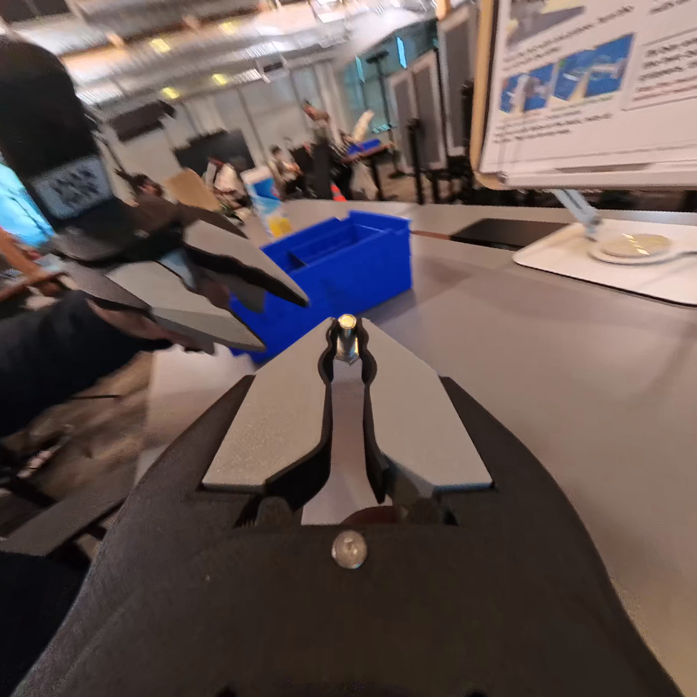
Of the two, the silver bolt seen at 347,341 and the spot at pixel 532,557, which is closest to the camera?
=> The spot at pixel 532,557
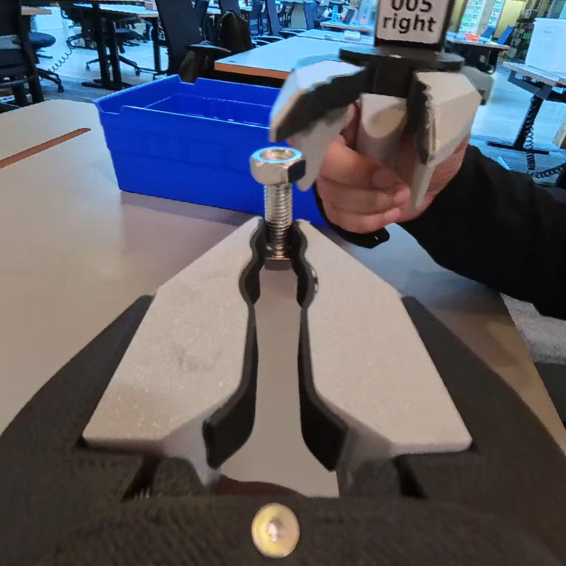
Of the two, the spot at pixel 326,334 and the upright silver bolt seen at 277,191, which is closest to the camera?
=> The spot at pixel 326,334
